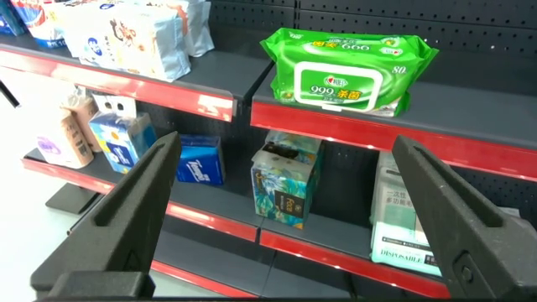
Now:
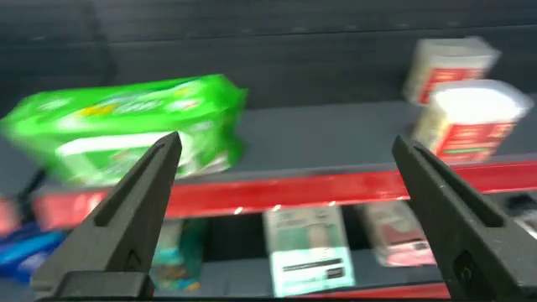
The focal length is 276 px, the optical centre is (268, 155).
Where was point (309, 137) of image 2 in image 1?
[468, 111]
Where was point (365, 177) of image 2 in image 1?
[523, 152]
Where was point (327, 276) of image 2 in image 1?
[424, 260]
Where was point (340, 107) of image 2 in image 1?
[502, 95]
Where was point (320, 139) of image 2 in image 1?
[480, 114]
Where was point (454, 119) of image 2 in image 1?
out of view
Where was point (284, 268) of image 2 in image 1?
[384, 238]
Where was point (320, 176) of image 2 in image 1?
[477, 140]
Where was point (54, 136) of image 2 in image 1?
[292, 55]
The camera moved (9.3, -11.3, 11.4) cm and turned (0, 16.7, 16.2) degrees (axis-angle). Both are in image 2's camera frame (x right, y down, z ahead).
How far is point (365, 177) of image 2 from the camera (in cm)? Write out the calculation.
In image 1: (523, 152)
Lens distortion: small
With the camera's turn undone = (523, 152) rotated by (0, -16.7, -16.2) degrees = (395, 104)
Shift in y = 104 - 177 = -73 px
Pixels from centre = 104 - 155 = -51 px
Depth = (focal length * move down - pixels from centre * move ahead) / shift = (276 * (-11.3) - (-51) * 11.4) / (-73) = (-3118.8 - (-581.4)) / (-73) = -2537.4 / (-73) = 34.8 cm
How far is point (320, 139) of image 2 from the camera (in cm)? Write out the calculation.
In image 1: (480, 114)
Lens distortion: small
With the camera's turn undone = (480, 114) rotated by (0, -16.7, -16.2) degrees = (358, 81)
Shift in y = 81 - 139 = -58 px
Pixels from centre = 81 - 155 = -74 px
Depth = (focal length * move down - pixels from centre * move ahead) / shift = (276 * (-11.3) - (-74) * 11.4) / (-58) = (-3118.8 - (-843.6)) / (-58) = -2275.2 / (-58) = 39.2 cm
